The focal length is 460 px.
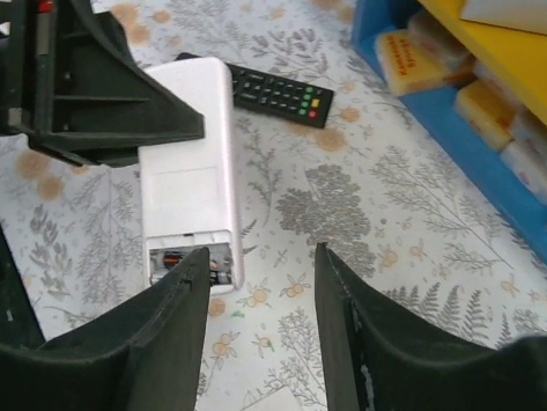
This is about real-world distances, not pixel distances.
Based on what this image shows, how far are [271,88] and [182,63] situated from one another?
0.253m

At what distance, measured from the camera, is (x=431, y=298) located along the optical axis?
1.397 ft

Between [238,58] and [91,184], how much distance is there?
0.224 metres

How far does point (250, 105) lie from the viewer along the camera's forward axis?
1.621 feet

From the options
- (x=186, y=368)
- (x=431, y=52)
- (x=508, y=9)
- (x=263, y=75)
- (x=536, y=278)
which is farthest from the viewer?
(x=263, y=75)

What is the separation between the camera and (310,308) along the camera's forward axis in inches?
16.83

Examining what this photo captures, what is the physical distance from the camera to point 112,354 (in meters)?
0.062

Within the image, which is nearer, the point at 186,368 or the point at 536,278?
the point at 186,368

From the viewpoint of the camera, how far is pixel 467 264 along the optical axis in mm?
436

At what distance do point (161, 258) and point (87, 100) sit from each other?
94 mm

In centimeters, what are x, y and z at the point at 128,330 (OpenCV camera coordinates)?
(-2.6, 2.2, 8.1)

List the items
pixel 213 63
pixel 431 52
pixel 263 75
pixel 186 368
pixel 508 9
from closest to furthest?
pixel 186 368, pixel 213 63, pixel 508 9, pixel 431 52, pixel 263 75

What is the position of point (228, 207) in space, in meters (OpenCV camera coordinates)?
(-0.024, 0.001, 0.237)

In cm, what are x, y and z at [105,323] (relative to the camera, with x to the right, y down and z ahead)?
(-3.2, 2.2, 8.6)

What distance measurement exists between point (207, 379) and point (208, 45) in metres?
0.377

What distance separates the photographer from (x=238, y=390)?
15.92 inches

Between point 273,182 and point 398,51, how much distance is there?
0.193 m

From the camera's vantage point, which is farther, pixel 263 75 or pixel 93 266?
pixel 263 75

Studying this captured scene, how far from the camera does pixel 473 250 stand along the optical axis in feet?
1.443

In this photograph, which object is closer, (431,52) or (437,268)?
(437,268)

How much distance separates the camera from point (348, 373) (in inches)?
3.42

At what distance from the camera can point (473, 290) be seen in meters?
0.427

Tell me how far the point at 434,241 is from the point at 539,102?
0.161 meters
